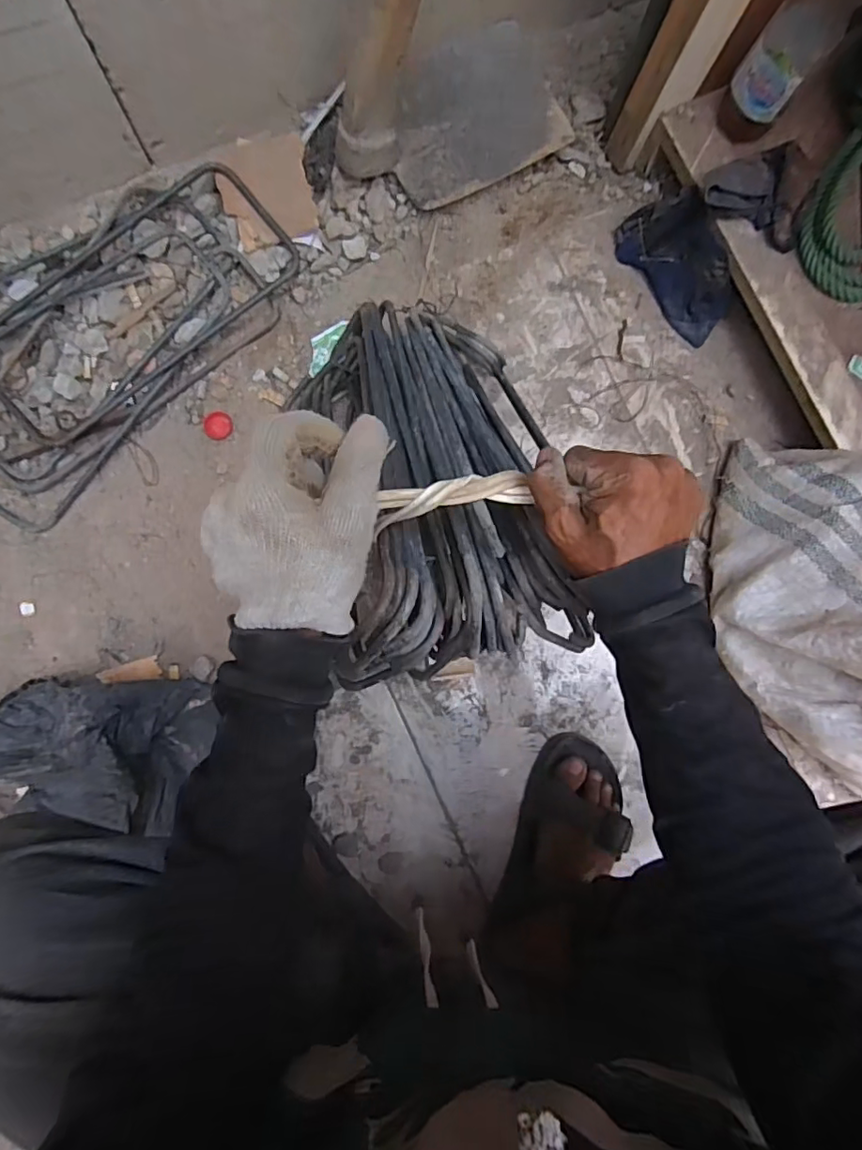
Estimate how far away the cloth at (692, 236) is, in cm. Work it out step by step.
Edges: (633, 269), (788, 145)
Actual span ~ 22.3 cm
Span in the image = sqrt((788 - 633)**2 + (269 - 145)**2) = 198 px
Focal length ~ 560 px
Depth = focal length * actual span / span in the image = 560 * 22.3 / 198 = 63.1 cm
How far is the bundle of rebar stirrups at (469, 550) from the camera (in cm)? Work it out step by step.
Edges: (368, 302), (436, 674)
Actual span ~ 33.7 cm
Span in the image = sqrt((436 - 368)**2 + (674 - 302)**2) = 378 px
Depth = focal length * actual span / span in the image = 560 * 33.7 / 378 = 49.9 cm
